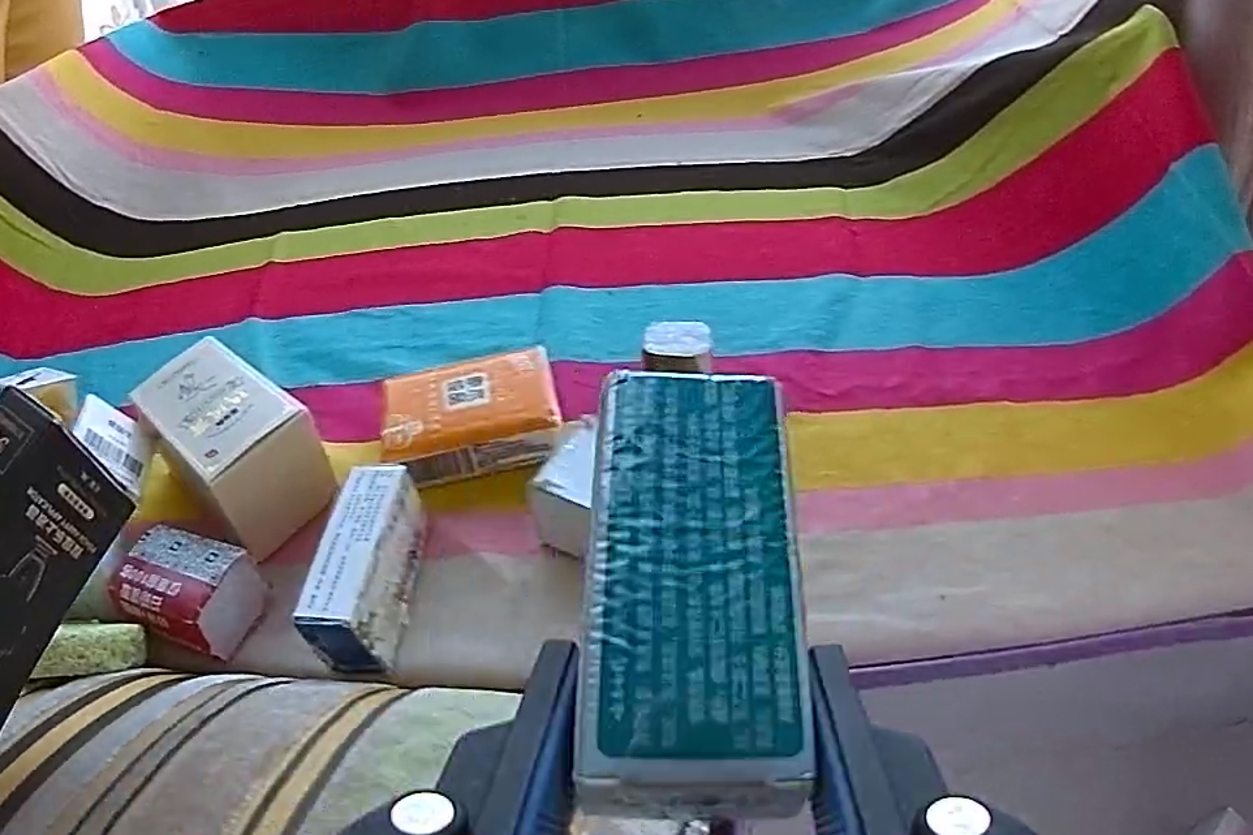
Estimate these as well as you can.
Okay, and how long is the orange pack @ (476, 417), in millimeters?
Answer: 73 mm.
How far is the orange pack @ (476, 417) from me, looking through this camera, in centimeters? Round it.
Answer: 31 cm.
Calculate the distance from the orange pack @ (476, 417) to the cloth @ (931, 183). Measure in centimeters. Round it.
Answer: 33 cm.
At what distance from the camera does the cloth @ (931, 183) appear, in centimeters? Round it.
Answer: 48 cm.
